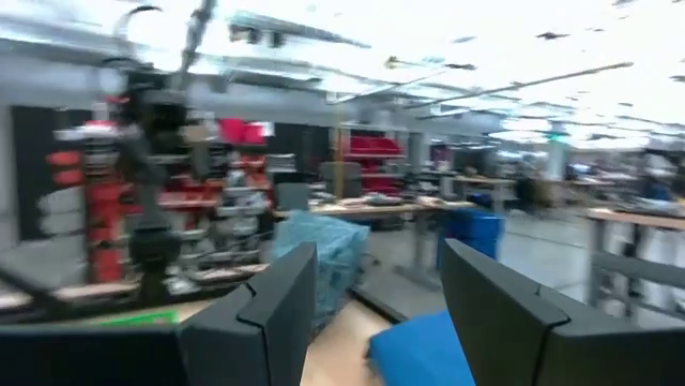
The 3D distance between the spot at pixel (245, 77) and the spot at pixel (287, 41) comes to 0.80 meters.
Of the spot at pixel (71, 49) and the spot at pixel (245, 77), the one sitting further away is the spot at pixel (245, 77).
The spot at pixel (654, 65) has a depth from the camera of 4.36 meters.
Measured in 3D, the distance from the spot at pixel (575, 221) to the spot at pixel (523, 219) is 0.71 meters.
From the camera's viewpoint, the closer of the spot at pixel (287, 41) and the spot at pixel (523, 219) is the spot at pixel (287, 41).
